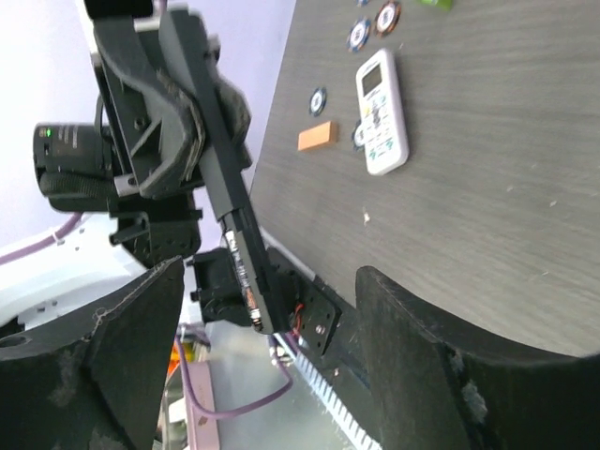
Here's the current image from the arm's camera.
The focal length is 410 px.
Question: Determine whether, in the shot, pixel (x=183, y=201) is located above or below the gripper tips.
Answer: Pixel (x=183, y=201) appears above the gripper tips in the shot.

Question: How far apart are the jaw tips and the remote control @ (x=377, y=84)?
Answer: That's about 34.4 centimeters.

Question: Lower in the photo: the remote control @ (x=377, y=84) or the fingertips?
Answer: The fingertips are lower in the photo.

